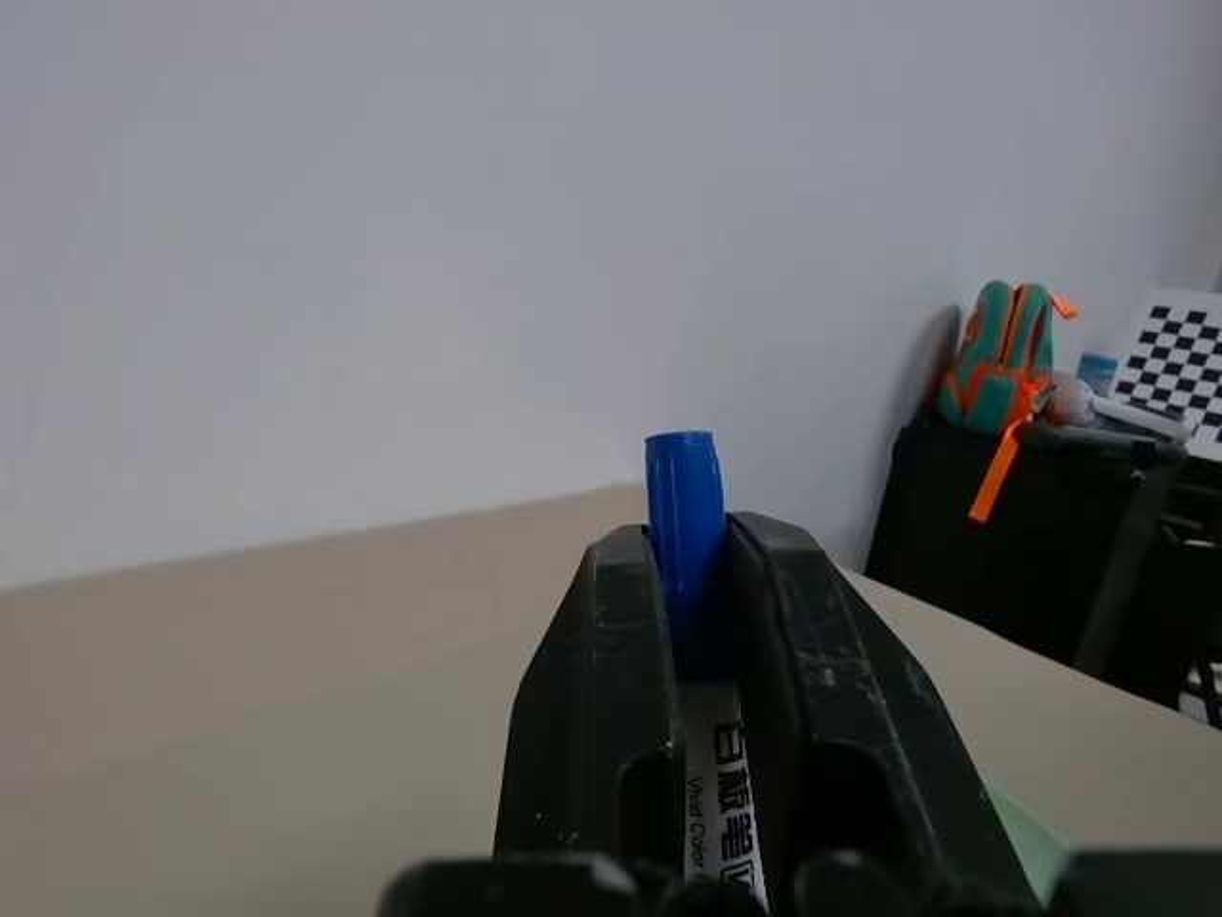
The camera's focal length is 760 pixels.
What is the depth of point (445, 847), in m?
0.308
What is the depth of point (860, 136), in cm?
88.2
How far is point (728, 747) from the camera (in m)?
0.090
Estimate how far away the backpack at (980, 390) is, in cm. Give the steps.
Physical span ≈ 14.3 cm
Edges: (946, 376), (1034, 414)
Span in the image = sqrt((1034 - 946)^2 + (414 - 376)^2) = 96 px
Depth = focal length * physical span / span in the image = 760 * 14.3 / 96 = 113.2 cm
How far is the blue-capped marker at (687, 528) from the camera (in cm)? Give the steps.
Physical span ≈ 3.1 cm
Edges: (682, 432), (695, 676)
Span in the image = sqrt((695 - 682)^2 + (676 - 432)^2) = 244 px
Depth = focal length * physical span / span in the image = 760 * 3.1 / 244 = 9.7 cm
